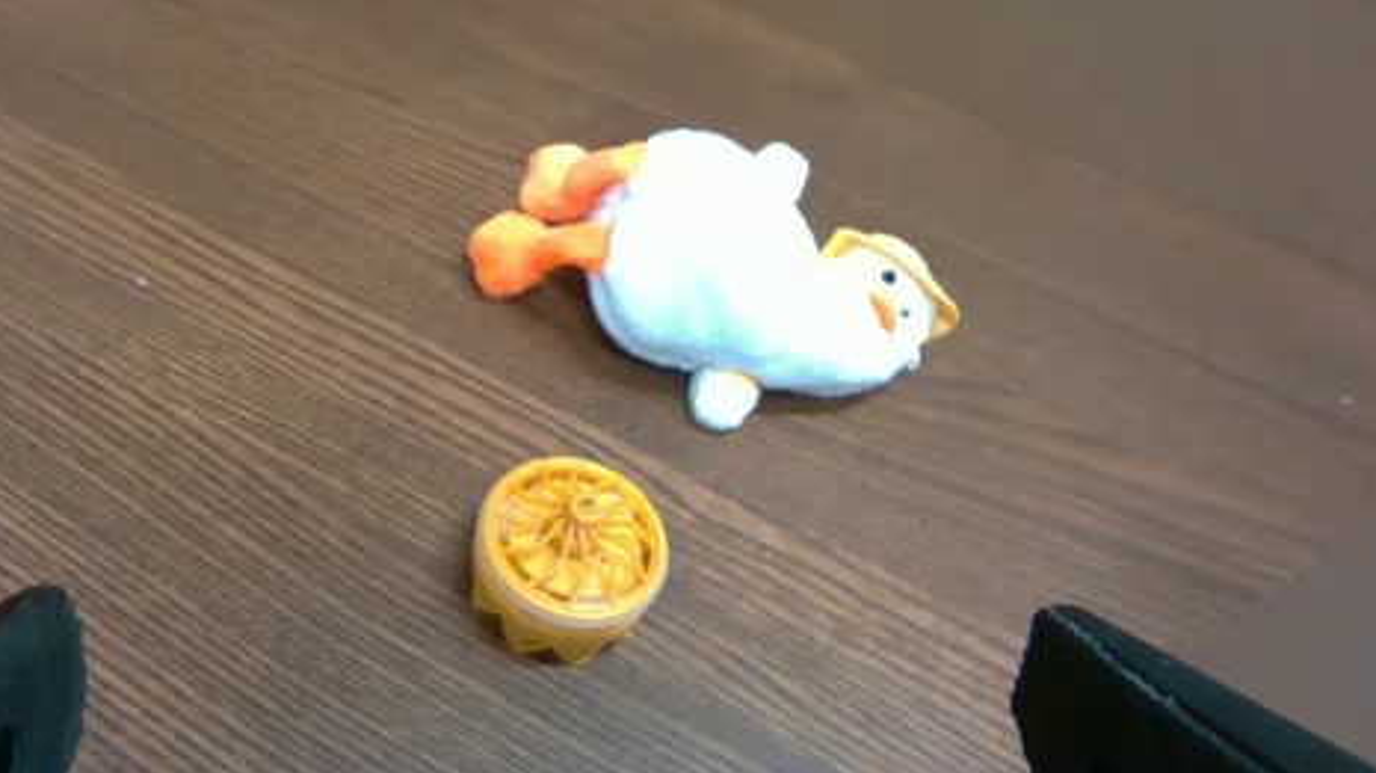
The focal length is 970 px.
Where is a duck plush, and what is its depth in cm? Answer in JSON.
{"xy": [753, 309], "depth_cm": 31.0}
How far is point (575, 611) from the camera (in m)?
0.237
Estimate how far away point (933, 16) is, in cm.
55.6
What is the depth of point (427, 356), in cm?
32.0
